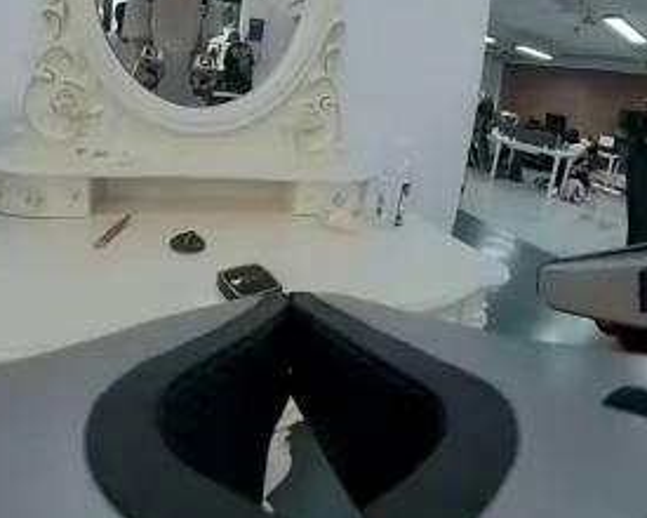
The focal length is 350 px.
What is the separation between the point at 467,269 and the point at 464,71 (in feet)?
2.373

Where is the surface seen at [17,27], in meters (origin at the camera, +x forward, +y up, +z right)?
(0.391, 0.359, -0.538)

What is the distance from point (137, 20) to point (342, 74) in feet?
1.535

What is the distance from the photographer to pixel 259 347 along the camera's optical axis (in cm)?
10.0

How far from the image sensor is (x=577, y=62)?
456.9 centimetres

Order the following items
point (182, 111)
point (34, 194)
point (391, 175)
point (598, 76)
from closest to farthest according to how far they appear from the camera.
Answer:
point (34, 194)
point (182, 111)
point (391, 175)
point (598, 76)

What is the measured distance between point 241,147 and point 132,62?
0.283 m

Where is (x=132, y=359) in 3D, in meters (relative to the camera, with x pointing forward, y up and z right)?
(0.078, -0.025, -0.042)

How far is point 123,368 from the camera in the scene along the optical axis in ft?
0.244

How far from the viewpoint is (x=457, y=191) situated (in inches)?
48.29

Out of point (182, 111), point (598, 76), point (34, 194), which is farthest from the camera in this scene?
point (598, 76)

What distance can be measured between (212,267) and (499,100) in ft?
19.269

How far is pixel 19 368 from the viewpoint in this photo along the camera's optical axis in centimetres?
6.6

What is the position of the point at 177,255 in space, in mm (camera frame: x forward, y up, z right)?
(509, -3, -211)

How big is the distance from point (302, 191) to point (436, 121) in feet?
1.834

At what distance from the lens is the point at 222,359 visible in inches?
3.40

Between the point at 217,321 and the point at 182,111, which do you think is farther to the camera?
the point at 182,111

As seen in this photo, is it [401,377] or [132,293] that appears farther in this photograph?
[132,293]

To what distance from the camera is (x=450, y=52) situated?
3.014ft

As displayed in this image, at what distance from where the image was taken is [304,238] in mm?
635

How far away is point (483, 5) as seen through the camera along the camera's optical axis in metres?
0.919

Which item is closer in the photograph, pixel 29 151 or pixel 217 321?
pixel 217 321

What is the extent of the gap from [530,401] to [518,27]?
18.930 ft
